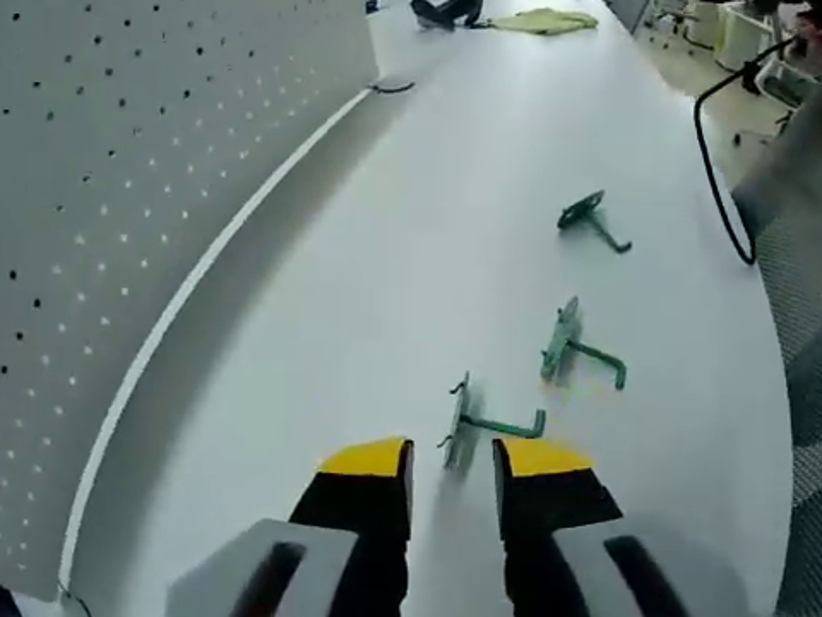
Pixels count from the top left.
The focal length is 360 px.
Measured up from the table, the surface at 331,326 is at 0.000 meters.
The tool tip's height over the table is 0.043 meters.
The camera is 0.169 meters above the table.
